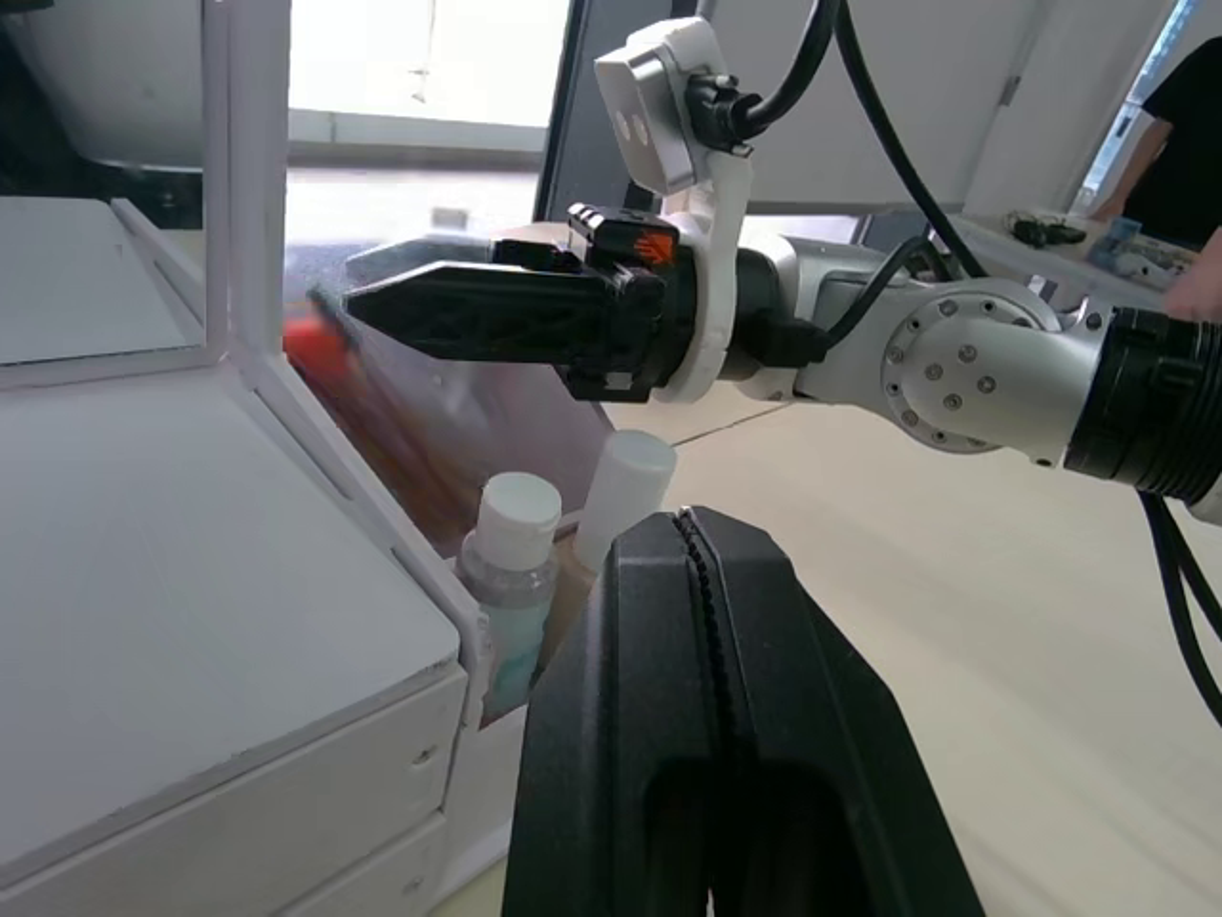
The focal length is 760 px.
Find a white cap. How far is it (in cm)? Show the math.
Pixel: (520, 507)
Endpoints: (507, 570), (528, 475)
Span in pixels = √((528 − 507)² + (570 − 475)²) = 97 px
Physical span ≈ 2.7 cm
Depth = focal length × physical span / span in pixels = 760 × 2.7 / 97 = 21.2 cm
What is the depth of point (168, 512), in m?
0.163
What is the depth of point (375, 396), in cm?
28.1
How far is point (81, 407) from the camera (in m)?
0.182
